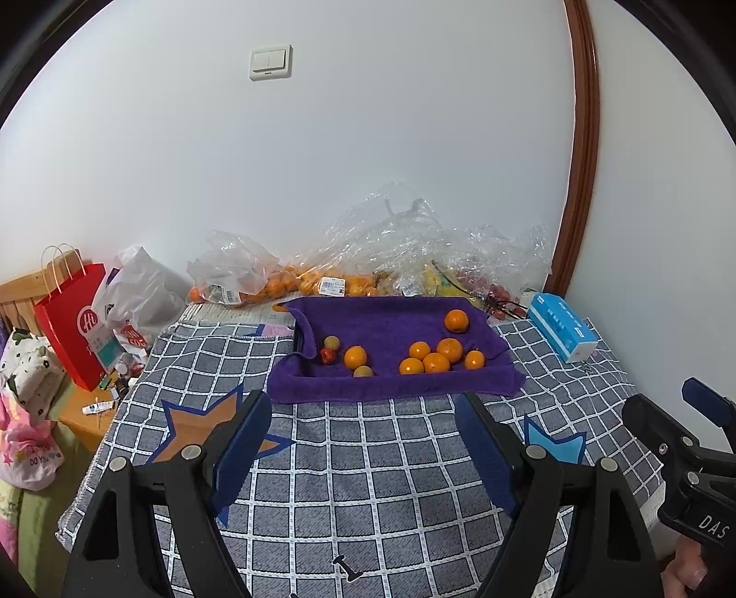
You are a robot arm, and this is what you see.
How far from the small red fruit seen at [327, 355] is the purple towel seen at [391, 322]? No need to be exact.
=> I get 158 mm.
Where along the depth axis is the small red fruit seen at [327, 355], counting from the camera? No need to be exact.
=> I'd estimate 406 mm.
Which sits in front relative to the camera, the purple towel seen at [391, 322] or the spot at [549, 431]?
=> Looks like the spot at [549, 431].
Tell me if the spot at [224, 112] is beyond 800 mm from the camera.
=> No.
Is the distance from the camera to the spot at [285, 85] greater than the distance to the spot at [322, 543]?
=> Yes.
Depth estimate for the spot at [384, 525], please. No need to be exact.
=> It's 221 mm away.
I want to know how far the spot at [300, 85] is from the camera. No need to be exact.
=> Around 423 mm.
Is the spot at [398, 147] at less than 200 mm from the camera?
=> No.
